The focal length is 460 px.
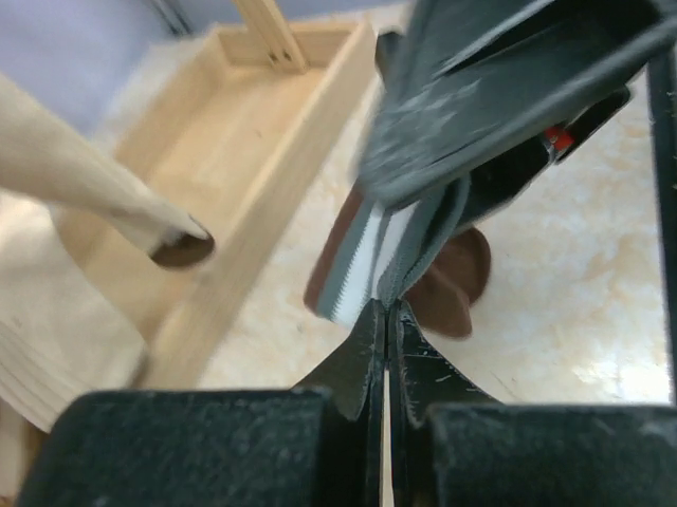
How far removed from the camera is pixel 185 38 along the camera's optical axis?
31.94 inches

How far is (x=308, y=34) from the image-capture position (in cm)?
52.8

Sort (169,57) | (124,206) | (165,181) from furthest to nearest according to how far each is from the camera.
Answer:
(169,57)
(165,181)
(124,206)

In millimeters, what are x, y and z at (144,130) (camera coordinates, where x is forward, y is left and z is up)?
(553, 222, 143)

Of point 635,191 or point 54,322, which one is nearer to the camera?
point 54,322

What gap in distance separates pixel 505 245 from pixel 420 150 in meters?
0.272

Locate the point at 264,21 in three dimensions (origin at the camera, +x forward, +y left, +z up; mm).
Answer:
(519, 81, 259)

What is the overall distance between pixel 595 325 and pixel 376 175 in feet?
0.857

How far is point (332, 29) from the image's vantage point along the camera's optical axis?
50.8 cm

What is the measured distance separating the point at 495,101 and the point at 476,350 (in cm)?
24.4

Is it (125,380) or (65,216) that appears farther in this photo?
(65,216)

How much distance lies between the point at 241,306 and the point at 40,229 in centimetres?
18.9

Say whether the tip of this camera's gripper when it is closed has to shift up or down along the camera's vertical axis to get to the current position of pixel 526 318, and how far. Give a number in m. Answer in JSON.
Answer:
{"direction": "down", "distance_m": 0.027}

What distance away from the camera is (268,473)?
0.031 meters

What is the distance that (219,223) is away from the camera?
0.475m

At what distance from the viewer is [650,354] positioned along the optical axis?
0.887 ft

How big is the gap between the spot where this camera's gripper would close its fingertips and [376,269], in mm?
15

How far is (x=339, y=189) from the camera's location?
1.461 feet

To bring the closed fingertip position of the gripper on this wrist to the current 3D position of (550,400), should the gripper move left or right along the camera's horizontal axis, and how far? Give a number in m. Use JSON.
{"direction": "right", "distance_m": 0.120}

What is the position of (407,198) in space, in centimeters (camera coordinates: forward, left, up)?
(10.1, -1.6, 1.2)

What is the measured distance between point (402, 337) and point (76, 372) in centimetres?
24.6

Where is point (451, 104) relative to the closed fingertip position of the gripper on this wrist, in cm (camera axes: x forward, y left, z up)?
(-4.4, -1.0, 5.4)

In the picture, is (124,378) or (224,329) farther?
(224,329)

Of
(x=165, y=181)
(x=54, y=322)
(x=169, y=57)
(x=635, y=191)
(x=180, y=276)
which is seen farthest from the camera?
(x=169, y=57)

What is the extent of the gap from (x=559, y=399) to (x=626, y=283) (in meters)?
0.096

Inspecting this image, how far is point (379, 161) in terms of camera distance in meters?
0.102

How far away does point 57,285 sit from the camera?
0.268 metres
